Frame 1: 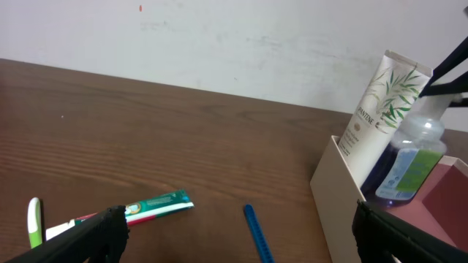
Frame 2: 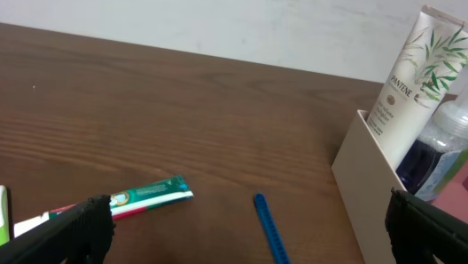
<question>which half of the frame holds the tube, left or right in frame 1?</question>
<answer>right</answer>
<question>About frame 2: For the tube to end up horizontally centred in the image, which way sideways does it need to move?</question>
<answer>left</answer>
